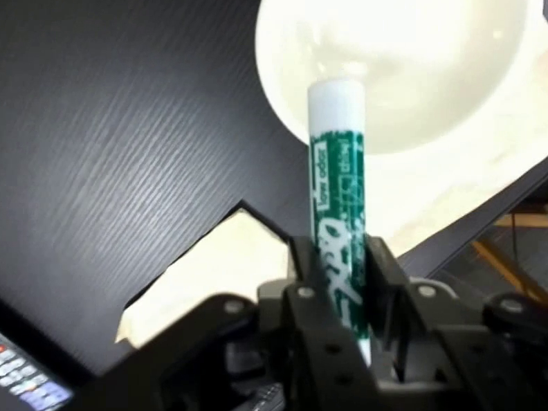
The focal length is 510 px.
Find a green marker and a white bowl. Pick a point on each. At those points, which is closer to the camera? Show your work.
Green marker: pixel (335, 97), depth: about 15.3 cm
White bowl: pixel (415, 28), depth: about 28.0 cm
Comparison: 15.3 < 28.0
Closer: green marker
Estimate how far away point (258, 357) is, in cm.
12.0
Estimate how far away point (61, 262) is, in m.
0.387
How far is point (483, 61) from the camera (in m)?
0.268
